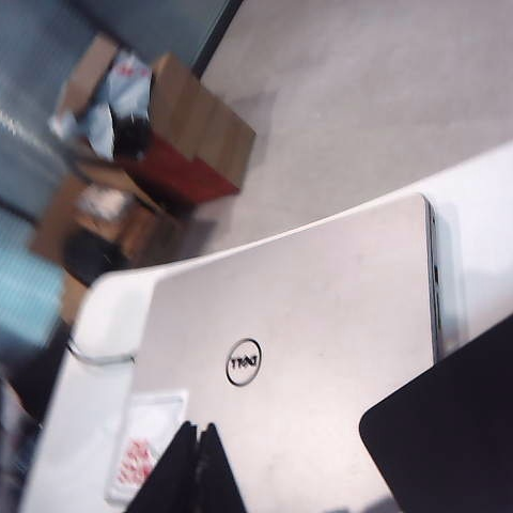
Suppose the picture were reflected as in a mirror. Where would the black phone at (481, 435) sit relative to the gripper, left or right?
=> left
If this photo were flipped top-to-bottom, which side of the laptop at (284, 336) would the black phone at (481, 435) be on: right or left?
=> right
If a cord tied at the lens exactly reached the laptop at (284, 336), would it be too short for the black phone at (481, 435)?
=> no
